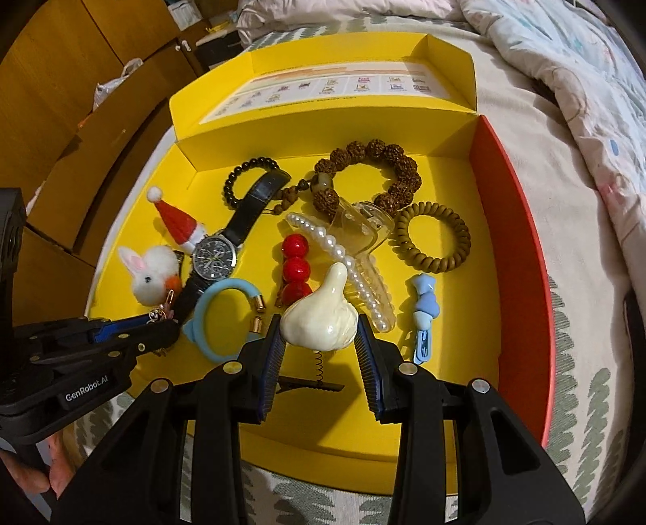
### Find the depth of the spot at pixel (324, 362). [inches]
6

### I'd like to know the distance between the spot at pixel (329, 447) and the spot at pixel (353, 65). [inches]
17

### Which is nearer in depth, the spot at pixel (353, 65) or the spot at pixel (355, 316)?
spot at pixel (355, 316)

